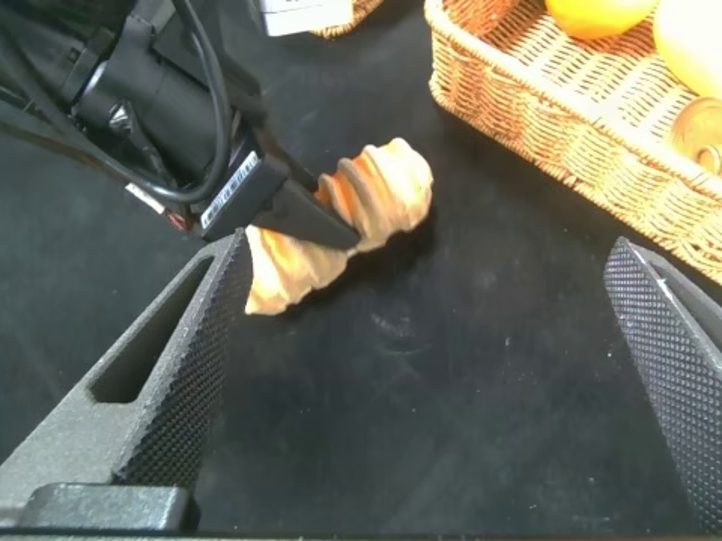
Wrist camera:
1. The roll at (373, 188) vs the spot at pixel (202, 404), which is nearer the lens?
the spot at pixel (202, 404)
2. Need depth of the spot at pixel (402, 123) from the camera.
34.2 cm
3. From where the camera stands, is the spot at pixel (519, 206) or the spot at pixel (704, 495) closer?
the spot at pixel (704, 495)
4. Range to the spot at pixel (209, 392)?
10.2 cm
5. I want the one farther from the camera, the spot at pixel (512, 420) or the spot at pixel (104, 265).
the spot at pixel (104, 265)
